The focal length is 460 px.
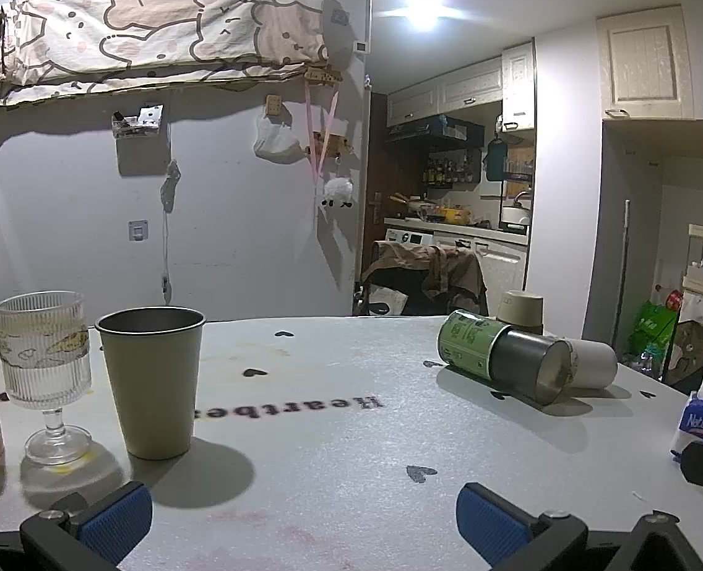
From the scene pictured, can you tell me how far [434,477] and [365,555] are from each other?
106 millimetres

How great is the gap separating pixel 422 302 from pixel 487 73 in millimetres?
1750

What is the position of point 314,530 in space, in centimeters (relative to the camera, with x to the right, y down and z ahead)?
(-2.0, 14.4, 24.5)

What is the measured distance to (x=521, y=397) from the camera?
49.7cm

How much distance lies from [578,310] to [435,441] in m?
1.730

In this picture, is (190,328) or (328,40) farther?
(328,40)

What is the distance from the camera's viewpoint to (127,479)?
0.887ft

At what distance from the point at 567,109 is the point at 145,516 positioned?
222.8 cm

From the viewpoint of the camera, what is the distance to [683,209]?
5.746 ft

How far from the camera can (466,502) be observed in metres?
0.124

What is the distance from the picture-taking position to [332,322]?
760 millimetres

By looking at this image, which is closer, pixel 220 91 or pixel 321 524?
pixel 321 524

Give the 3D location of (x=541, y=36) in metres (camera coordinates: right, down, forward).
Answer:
(0.956, -1.286, 1.936)

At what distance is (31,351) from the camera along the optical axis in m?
0.255

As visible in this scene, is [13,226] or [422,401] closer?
[422,401]

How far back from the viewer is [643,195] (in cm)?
181.8

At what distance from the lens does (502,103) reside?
2456 mm

